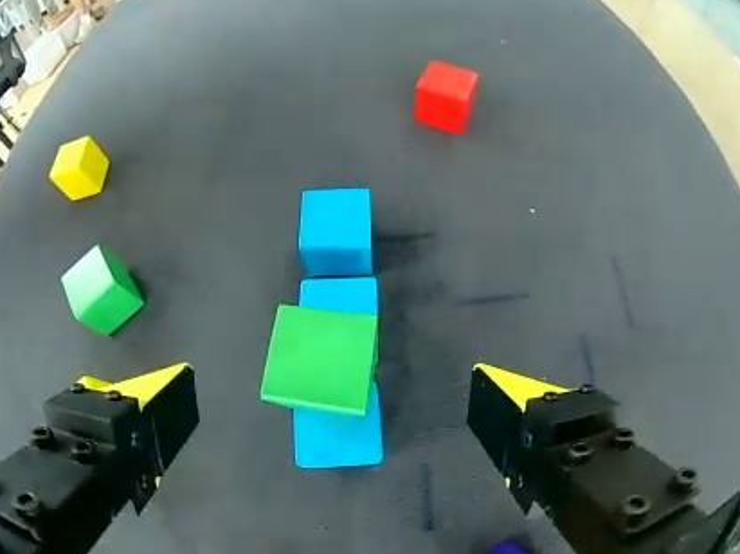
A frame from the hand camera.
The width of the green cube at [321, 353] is 1.2 inches.
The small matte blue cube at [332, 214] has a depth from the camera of 6.4 inches.
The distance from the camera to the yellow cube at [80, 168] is 8.0 inches.
